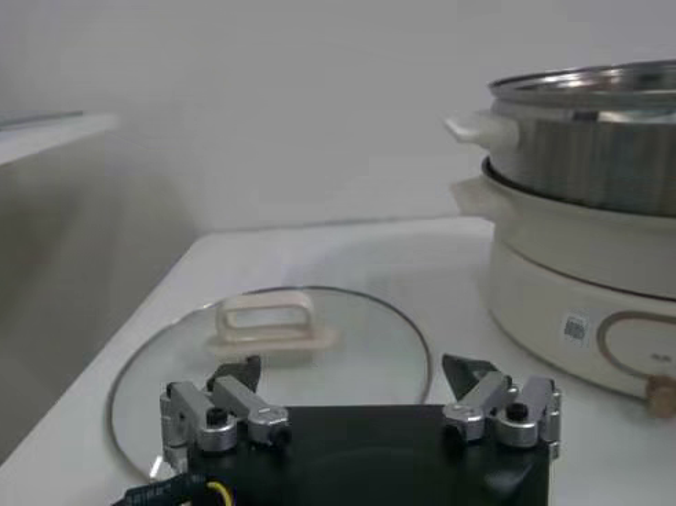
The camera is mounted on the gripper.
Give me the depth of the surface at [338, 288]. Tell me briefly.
Maybe 53.2 centimeters.
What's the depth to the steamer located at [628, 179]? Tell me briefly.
Depth: 28.1 centimeters.
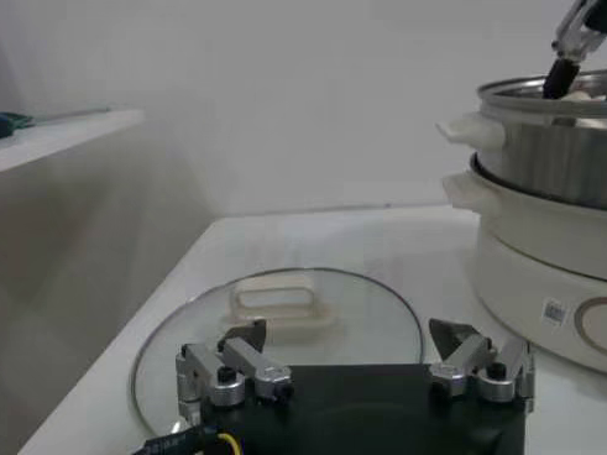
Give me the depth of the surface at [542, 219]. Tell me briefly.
Maybe 30.8 centimeters.
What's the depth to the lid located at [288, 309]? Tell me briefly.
Depth: 39.3 centimeters.
